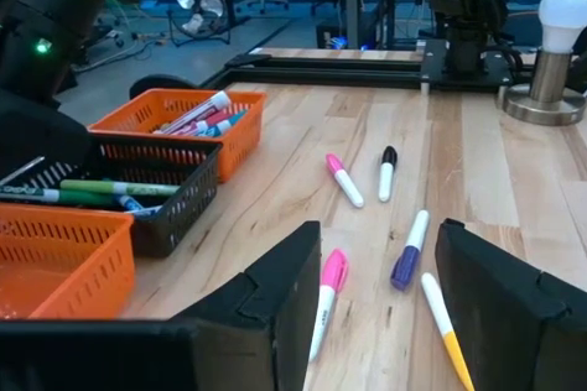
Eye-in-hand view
Toward which side of the frame must the green marker at 109,187 be moved to get to the pink-capped marker at 334,271? Say left or right.
Answer:
right
Picture-wise, does getting the pink-capped marker at 334,271 to the pink marker at 334,163 require moving it down or up?
Answer:
up
Direction in the image for moving the green marker at 109,187 to the blue-capped marker at 411,254? Answer up or down.
Answer:
down
Going sideways, which direction moves the gripper toward the pink marker at 334,163: right or left?
Answer:
left
Is the claw right of the blue-capped marker at 411,254?
Answer:
Nope
After the gripper moves 20 cm in its pointing direction, are the fingertips beyond the point level with the pink marker at 334,163?
Answer:
Nope
